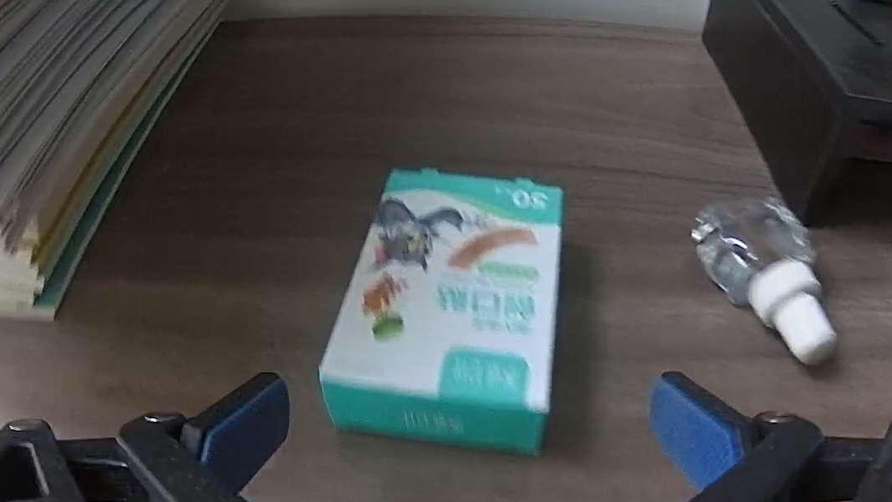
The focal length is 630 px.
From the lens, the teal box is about 192 mm away.
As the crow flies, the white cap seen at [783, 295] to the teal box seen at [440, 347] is 131 mm.
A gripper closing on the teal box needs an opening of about 69 mm.
